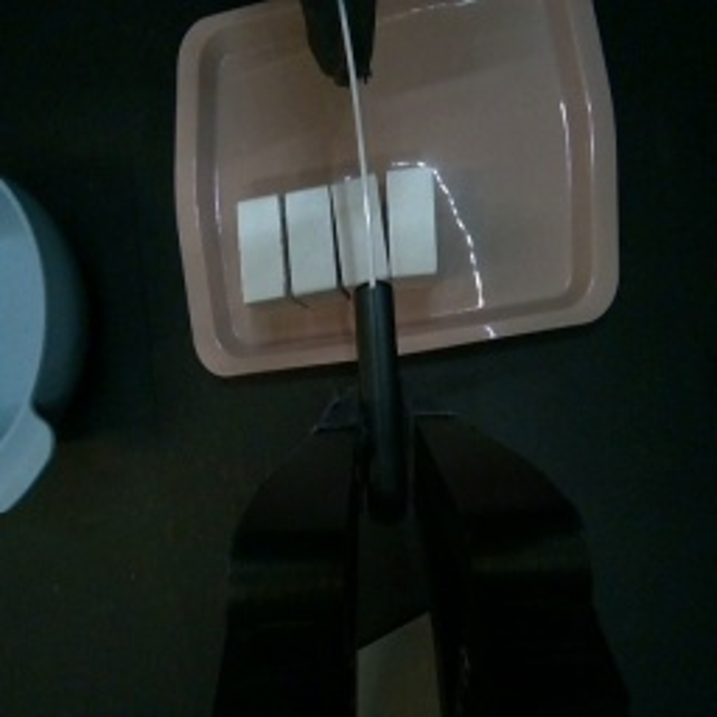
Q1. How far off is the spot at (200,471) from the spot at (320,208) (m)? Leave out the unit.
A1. 0.131

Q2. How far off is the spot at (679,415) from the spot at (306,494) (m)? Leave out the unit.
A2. 0.215

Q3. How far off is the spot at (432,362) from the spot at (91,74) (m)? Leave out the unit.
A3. 0.252

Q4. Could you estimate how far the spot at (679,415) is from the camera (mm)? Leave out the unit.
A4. 217

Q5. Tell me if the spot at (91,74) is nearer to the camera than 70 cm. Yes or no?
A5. Yes

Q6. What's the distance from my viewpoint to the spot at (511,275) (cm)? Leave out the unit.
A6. 23.0

